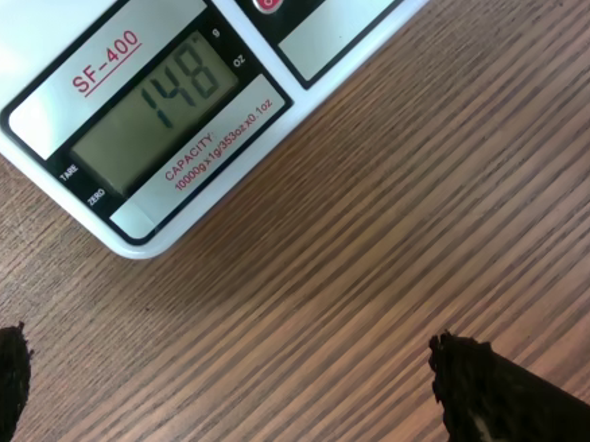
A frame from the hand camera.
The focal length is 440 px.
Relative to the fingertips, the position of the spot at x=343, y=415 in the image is lower.
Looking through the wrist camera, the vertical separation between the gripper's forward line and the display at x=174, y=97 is 4 cm up.
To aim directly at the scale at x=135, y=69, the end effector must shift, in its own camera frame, up.
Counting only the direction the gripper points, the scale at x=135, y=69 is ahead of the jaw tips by 6 cm.
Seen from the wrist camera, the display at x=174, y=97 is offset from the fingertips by 2 cm left.
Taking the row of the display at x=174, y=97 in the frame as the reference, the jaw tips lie below it.
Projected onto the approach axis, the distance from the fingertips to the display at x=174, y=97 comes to 6 cm.
